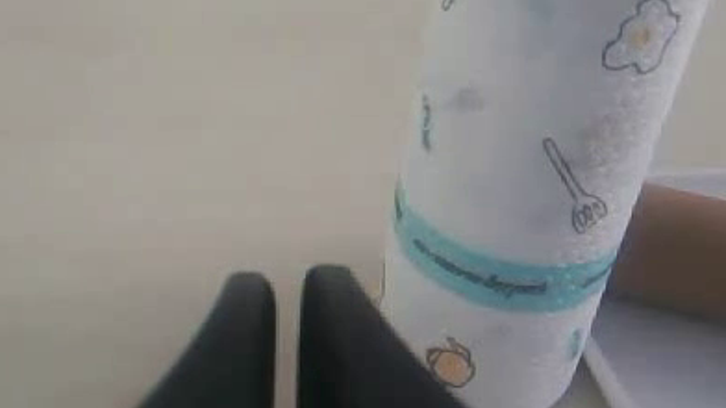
The gripper needs to line up with the brown tube at (725,262); what side-to-side move does that take (centimetres)? right: 17.6 cm
how much further does the gripper need to advance to be level with the brown tube at (725,262)
Use centimetres. roughly 23.1 cm
